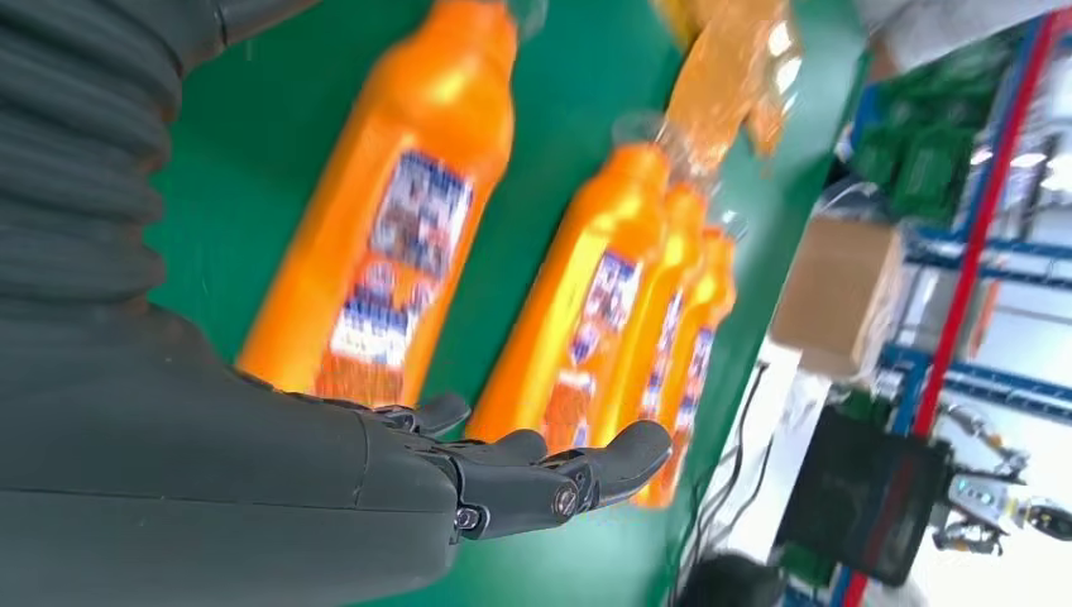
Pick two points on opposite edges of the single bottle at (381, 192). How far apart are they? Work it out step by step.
True size ≈ 7.7 cm
Opposite edges: (325, 171), (477, 229)
Apparent size = √((477 − 325)² + (229 − 171)²) = 163 px
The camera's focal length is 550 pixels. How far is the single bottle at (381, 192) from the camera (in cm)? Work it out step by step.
Depth = focal length × true size ÷ apparent size = 550 × 7.7 ÷ 163 = 26.0 cm
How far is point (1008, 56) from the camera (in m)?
2.075
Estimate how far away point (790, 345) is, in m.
0.776
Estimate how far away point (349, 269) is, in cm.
23.6
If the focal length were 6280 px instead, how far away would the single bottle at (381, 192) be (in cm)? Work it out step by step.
Depth = focal length × true size ÷ apparent size = 6280 × 7.7 ÷ 163 = 296.7 cm
